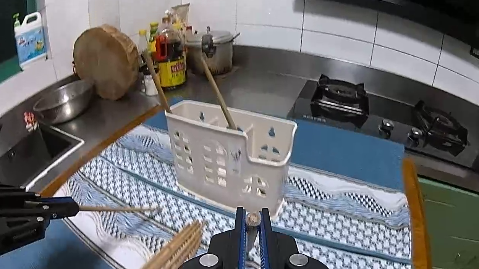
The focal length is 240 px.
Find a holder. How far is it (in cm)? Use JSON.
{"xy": [227, 156], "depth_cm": 31.7}
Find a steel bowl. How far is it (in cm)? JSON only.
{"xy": [63, 105], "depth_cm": 61.1}
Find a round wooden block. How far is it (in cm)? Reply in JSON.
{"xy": [107, 66], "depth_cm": 71.7}
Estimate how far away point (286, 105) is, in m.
0.769
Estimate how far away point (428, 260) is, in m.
0.278
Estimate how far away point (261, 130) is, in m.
0.346
